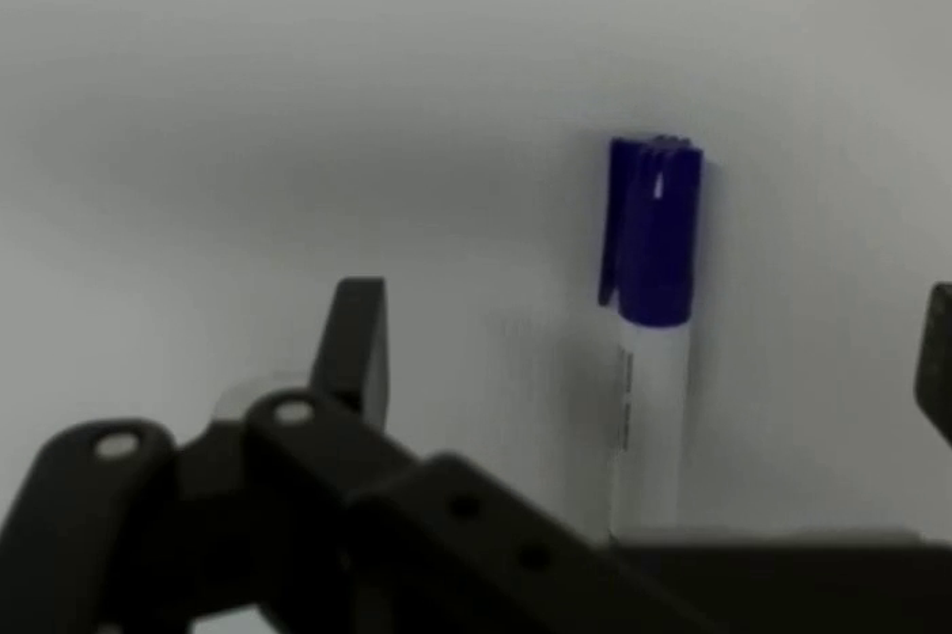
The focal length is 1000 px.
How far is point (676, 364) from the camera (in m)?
0.213
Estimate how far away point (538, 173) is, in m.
0.210
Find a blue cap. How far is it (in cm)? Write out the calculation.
Pixel: (645, 258)
Edge pixels: (643, 325), (657, 138)
Size in pixels = √((657 − 643)² + (325 − 138)²) = 188 px
Actual size ≈ 3.9 cm
Distance from the camera = focal length × actual size ÷ size in pixels = 1000 × 3.9 ÷ 188 = 20.7 cm
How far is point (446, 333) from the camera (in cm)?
22.3
